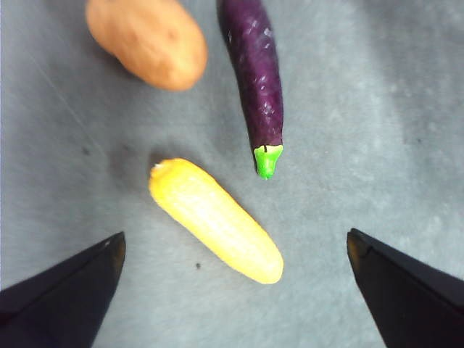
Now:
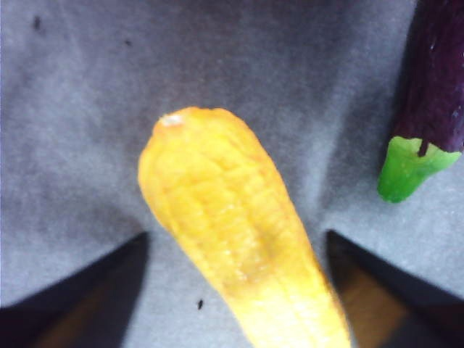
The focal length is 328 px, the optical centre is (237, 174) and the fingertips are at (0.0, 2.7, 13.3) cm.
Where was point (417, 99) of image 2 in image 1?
[255, 131]
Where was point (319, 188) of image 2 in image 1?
[234, 185]
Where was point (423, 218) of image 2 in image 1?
[290, 184]
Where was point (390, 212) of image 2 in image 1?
[272, 186]
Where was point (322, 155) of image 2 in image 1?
[228, 168]
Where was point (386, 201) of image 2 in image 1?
[267, 181]
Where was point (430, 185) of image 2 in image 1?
[284, 167]
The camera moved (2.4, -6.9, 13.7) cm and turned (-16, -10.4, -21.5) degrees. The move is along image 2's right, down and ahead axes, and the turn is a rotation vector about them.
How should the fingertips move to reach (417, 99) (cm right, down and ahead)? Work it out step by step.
Same point in image 1: (255, 131)
Lens distortion: small
Without the rotation = (255, 131) rotated by (16, 10.4, 21.5) degrees = (353, 54)
Shift in x = 353 - 417 = -64 px
Pixels from centre = 353 - 237 = 116 px
Depth = (focal length * move right - pixels from centre * move ahead) / shift = (328 * 2.4 - 116 * 13.7) / (-64) = (787.2 - 1589.2) / (-64) = -802 / (-64) = 12.5 cm
Right of the camera = (x - centre x) * depth / focal length = (417 - 237) * 12.5 / 328 = 6.9 cm
Down from the camera = (y - centre y) * depth / focal length = (99 - 174) * 12.5 / 328 = -2.9 cm
From the fingertips = (right, down, depth) - fingertips = (6.9, -2.9, 12.5) - (0.0, 2.7, 13.3) = (6.9, -5.6, -0.8) cm
Would closing now pinch that exact spot? no
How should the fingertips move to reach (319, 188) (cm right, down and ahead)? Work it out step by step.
Same point in image 1: (234, 185)
Lens distortion: small
Without the rotation = (234, 185) rotated by (16, 10.4, 21.5) degrees = (308, 103)
Shift in y = 103 - 188 = -85 px
Pixels from centre = 103 - 174 = -71 px
Depth = (focal length * move down - pixels from centre * move ahead) / shift = (328 * (-6.9) - (-71) * 13.7) / (-85) = (-2263.2 - (-972.7)) / (-85) = -1290.5 / (-85) = 15.2 cm
Right of the camera = (x - centre x) * depth / focal length = (319 - 237) * 15.2 / 328 = 3.8 cm
Down from the camera = (y - centre y) * depth / focal length = (188 - 174) * 15.2 / 328 = 0.6 cm
From the fingertips = (right, down, depth) - fingertips = (3.8, 0.6, 15.2) - (0.0, 2.7, 13.3) = (3.8, -2.1, 1.9) cm
Would closing now pinch that exact spot? no
